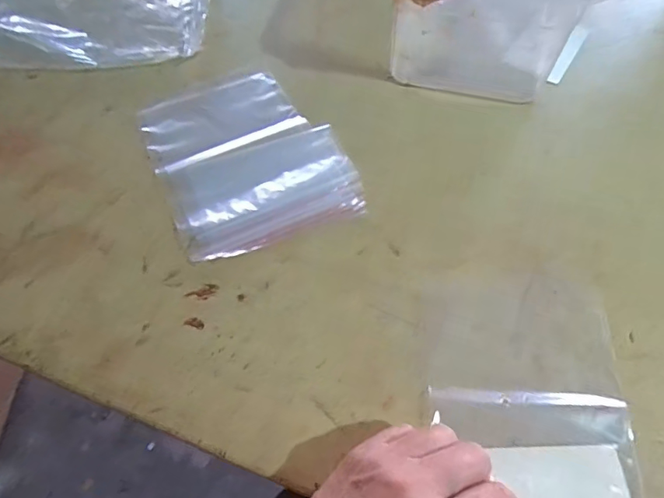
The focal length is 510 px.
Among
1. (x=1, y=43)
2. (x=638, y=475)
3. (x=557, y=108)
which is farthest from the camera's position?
(x=1, y=43)

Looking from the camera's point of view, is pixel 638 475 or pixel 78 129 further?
pixel 78 129

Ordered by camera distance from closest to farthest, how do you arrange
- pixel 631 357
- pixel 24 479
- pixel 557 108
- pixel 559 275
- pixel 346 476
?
pixel 346 476
pixel 631 357
pixel 559 275
pixel 557 108
pixel 24 479

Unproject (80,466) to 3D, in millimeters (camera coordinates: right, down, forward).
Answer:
(-500, 432, 1003)

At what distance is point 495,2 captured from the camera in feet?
1.889

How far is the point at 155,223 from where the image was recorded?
1.377 ft

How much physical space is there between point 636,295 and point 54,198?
18.54 inches

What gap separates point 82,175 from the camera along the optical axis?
0.449 meters

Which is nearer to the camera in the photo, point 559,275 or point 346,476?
point 346,476

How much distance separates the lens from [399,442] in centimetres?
28.6

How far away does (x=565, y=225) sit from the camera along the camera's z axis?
418 mm

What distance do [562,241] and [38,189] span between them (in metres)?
0.437

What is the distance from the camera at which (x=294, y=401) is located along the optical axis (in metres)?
0.339

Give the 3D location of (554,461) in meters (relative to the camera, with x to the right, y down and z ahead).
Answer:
(0.141, 0.135, 0.323)

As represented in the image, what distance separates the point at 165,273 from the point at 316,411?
0.524 feet

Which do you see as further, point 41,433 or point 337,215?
point 41,433

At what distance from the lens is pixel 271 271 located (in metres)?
0.397

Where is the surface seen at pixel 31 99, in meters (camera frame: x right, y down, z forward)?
(-0.301, -0.149, 0.517)

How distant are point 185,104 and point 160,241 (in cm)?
15.7

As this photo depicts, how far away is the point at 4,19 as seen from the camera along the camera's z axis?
0.548 m

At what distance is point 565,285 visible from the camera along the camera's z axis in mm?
388

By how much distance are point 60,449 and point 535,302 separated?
3.343 ft

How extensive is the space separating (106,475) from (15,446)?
20.3cm
